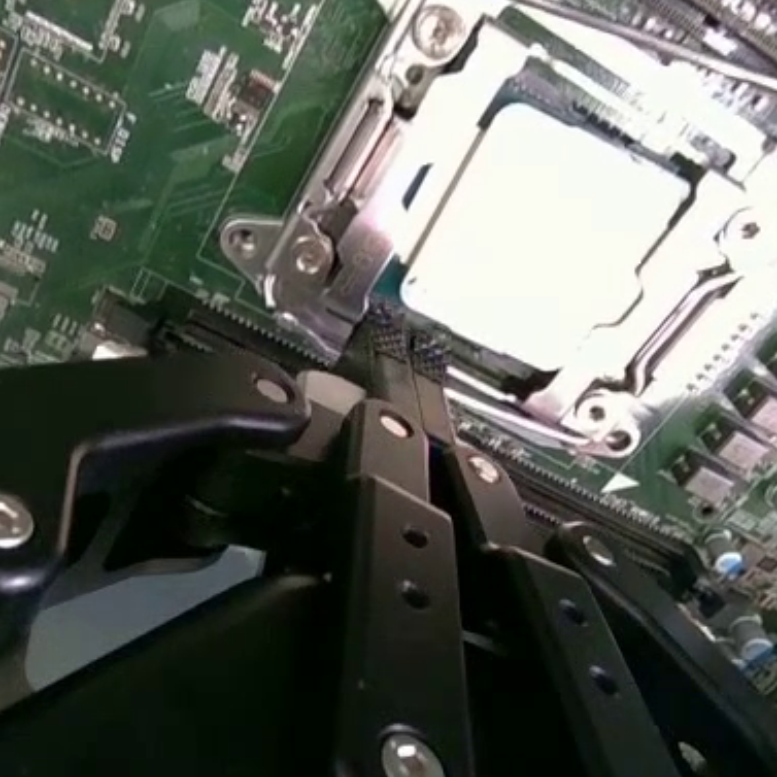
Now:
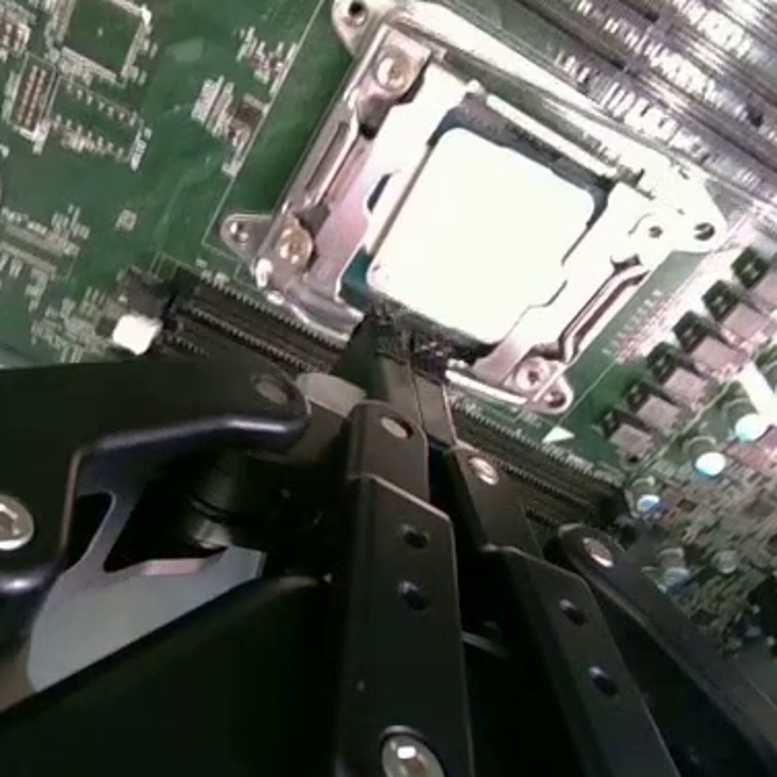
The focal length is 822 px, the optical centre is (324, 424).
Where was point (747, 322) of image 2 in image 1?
out of view
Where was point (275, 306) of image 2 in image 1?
[285, 332]
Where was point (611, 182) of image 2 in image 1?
[699, 170]
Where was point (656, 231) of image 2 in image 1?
[750, 231]
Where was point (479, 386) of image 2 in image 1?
[530, 425]
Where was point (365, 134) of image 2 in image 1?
[402, 114]
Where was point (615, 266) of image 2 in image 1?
[699, 275]
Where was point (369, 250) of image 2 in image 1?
[404, 259]
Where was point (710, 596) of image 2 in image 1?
out of view
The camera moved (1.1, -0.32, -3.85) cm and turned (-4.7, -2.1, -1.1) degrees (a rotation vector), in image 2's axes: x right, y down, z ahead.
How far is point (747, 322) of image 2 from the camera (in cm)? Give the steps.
Same point in image 1: out of view, so can't triangulate
Estimated depth ≈ 19.7 cm
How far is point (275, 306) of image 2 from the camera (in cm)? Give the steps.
Same point in image 1: (285, 332)
Lens distortion: small
Without the rotation = (285, 332) rotated by (4.7, 2.1, 1.1) degrees = (317, 263)
Parallax in y = 263 - 306 = -43 px
Pixels from centre = 263 - 424 = -161 px
Depth = (focal length × move down - pixels from centre × move ahead) / parallax = (822 × (-0.32) - (-161) × (-3.85)) / (-43) = (-263.04 - 619.85) / (-43) = -882.89 / (-43) = 20.5 cm
